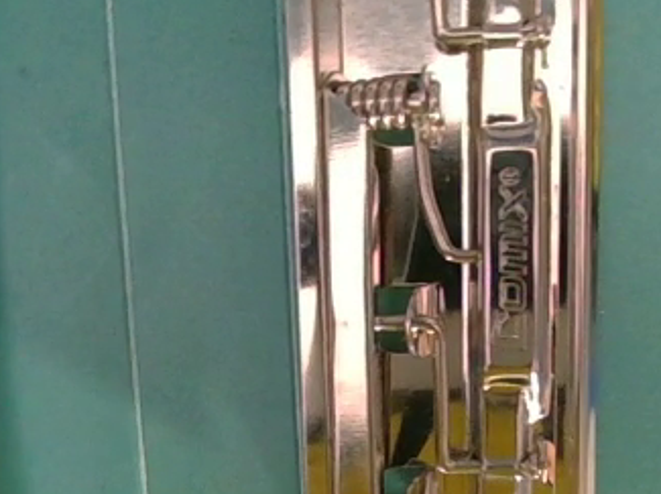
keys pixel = No keys in view
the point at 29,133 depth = 99 mm
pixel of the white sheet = White sheet not found
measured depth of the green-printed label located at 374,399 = No green-printed label in this image
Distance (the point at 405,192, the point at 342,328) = 16 mm
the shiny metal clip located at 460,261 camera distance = 83 mm
